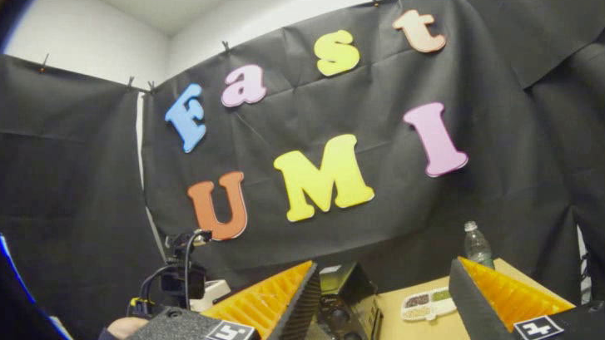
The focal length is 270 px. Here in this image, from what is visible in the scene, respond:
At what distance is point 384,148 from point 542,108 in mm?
679

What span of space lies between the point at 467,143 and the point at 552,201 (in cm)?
44.6

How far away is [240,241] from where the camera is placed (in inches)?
44.12

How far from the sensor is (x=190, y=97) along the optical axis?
4.456ft

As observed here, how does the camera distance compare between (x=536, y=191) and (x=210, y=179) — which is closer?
(x=536, y=191)

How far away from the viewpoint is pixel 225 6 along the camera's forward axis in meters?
1.731

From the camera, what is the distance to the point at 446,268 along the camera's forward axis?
2.694ft

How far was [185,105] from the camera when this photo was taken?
136.5 cm

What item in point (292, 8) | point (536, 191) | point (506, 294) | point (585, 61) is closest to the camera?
point (506, 294)

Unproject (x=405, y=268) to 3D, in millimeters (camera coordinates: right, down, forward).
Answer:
(357, 423, 877)

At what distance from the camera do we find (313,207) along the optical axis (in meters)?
1.054

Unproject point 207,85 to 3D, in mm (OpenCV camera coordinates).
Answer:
(-549, -502, 1348)

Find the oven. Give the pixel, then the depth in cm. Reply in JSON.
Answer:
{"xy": [344, 311], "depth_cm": 44.9}

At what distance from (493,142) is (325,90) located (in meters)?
0.754

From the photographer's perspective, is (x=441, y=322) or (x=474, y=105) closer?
(x=441, y=322)

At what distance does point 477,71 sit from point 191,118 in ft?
4.610

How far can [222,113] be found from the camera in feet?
4.177

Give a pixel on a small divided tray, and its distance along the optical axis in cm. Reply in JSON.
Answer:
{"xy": [429, 304], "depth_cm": 54.9}

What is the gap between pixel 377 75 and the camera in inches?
42.66

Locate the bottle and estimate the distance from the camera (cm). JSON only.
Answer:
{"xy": [477, 244], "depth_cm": 51.5}
